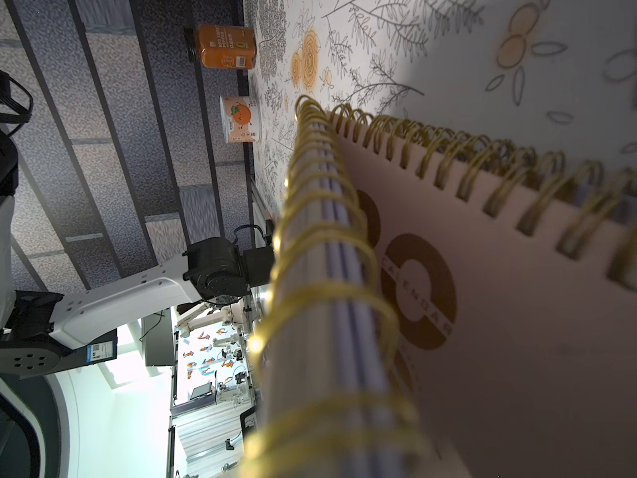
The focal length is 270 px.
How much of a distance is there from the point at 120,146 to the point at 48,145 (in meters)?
0.12

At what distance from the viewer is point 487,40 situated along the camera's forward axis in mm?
101

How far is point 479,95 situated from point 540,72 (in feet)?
0.07

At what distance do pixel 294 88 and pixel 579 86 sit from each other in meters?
0.26

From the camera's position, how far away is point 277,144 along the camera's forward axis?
0.40 meters

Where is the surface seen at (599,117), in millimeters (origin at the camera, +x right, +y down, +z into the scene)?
(77, -31, 76)

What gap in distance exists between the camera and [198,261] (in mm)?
396

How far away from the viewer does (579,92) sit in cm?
7.9

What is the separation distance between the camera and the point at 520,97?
0.307 ft

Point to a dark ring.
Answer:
(545,215)

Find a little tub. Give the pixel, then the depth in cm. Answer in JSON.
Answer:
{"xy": [241, 120], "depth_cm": 46.6}

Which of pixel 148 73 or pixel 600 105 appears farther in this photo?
pixel 148 73

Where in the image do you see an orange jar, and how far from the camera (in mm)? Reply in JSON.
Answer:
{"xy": [227, 44], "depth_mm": 413}

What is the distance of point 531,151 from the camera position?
91 millimetres

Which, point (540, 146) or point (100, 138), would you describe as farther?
point (100, 138)

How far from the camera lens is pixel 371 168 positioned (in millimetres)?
107

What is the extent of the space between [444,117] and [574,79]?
0.05m

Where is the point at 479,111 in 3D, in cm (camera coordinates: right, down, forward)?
(6.3, -4.6, 10.7)

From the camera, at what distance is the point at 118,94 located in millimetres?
516
